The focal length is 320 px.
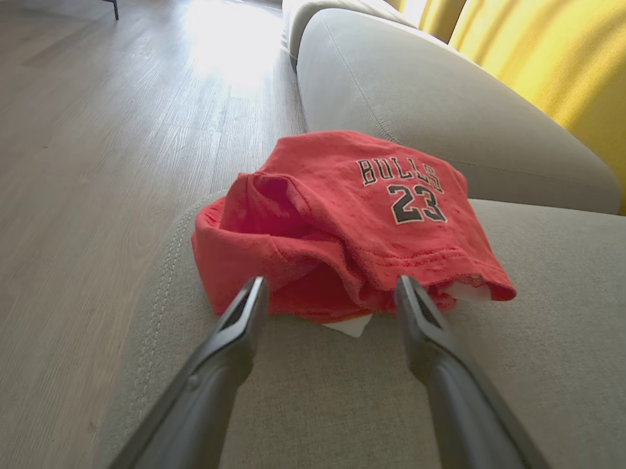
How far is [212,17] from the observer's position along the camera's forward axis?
2161 millimetres

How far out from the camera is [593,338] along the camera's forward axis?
0.794 feet

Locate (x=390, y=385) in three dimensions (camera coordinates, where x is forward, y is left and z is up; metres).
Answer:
(0.189, -0.046, -0.090)

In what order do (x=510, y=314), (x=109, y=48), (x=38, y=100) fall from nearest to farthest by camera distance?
(x=510, y=314) → (x=38, y=100) → (x=109, y=48)

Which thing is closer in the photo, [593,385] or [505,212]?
[593,385]

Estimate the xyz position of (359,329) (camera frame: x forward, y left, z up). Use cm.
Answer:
(21.2, -3.1, -6.3)

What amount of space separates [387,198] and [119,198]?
0.751 meters

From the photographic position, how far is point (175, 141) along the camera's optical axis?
0.992 metres

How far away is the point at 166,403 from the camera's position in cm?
6.7

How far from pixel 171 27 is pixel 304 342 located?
7.160ft

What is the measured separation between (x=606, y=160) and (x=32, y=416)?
3.656 feet

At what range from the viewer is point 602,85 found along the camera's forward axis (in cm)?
68.7

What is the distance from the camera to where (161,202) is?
2.589 feet

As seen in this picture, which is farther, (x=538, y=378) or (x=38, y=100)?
(x=38, y=100)

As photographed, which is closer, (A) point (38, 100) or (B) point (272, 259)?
(B) point (272, 259)

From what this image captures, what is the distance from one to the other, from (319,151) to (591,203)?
0.581 meters

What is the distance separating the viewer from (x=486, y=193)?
0.503m

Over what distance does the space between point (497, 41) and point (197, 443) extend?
1327mm

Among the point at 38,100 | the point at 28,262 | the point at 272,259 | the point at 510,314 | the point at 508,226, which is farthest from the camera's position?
the point at 38,100

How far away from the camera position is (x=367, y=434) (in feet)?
0.561

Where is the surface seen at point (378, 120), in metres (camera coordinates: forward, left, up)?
(0.542, -0.111, 0.192)

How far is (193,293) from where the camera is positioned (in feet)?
0.758

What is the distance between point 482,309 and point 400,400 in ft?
0.349
